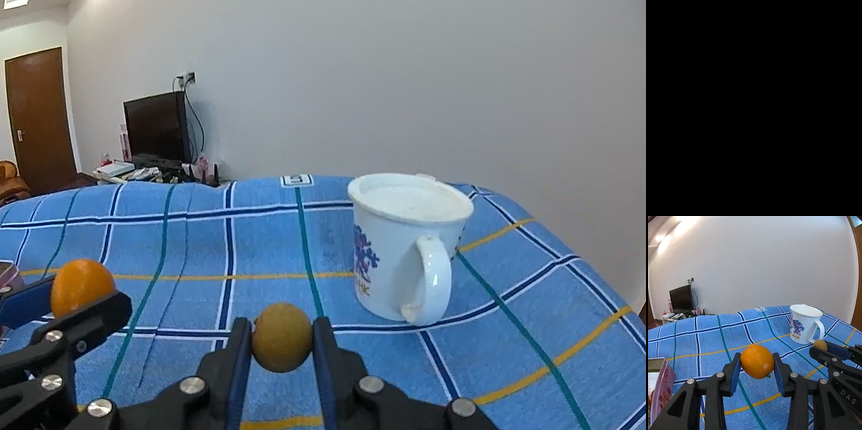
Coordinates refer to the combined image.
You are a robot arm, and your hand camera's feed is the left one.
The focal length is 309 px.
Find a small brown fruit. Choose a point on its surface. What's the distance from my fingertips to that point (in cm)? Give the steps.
Where the fingertips would meet: pixel (281, 334), depth ≈ 12.9 cm
Small brown fruit: pixel (281, 344), depth ≈ 11.0 cm
Ahead = object depth - fingertip depth = 11.0 - 12.9 = -1.9 cm
Right of the fingertips ≈ 0.0 cm
Down from the fingertips ≈ -0.2 cm
Total distance = sqrt(ahead^2 + right^2 + down^2) = sqrt((-1.9)^2 + 0.0^2 + (-0.2)^2) = 1.9 cm
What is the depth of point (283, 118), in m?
1.352
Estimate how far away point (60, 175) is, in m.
3.524
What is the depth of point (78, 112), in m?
3.095
